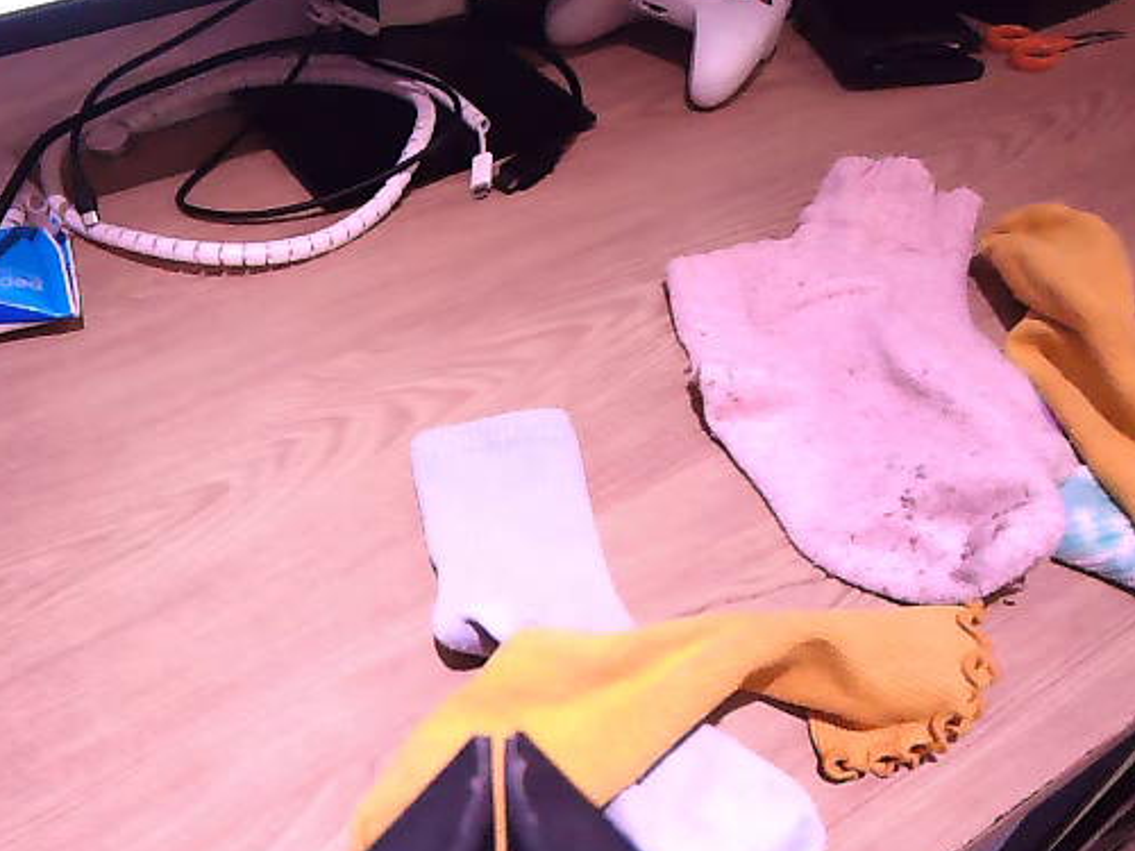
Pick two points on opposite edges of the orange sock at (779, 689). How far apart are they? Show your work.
True span ~ 20.0 cm
Edges: (400, 751), (994, 655)
Span in the image = sqrt((994 - 400)**2 + (751 - 655)**2) = 602 px
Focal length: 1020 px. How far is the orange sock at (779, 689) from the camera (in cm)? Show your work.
Distance from the camera = focal length * true span / span in the image = 1020 * 20.0 / 602 = 33.9 cm
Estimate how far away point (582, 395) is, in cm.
46.8
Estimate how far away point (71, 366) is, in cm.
49.7
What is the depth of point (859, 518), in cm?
38.9
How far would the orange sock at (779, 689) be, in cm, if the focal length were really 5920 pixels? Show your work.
Distance from the camera = focal length * true span / span in the image = 5920 * 20.0 / 602 = 196.7 cm
